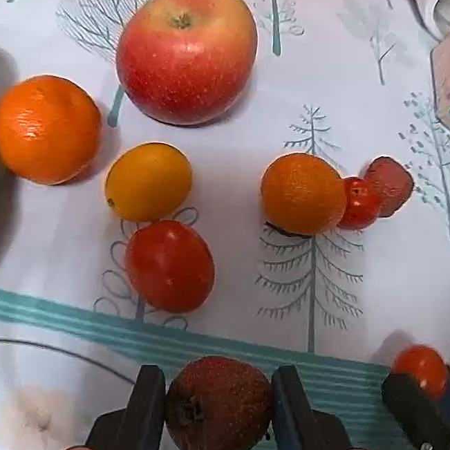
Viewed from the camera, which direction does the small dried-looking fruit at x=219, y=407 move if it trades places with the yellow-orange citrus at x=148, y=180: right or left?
left
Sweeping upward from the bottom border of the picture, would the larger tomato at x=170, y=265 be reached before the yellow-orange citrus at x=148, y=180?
yes
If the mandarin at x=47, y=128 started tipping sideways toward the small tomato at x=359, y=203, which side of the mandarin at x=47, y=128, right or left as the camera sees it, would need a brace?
right
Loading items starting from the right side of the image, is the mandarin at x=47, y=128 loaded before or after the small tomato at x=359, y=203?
after
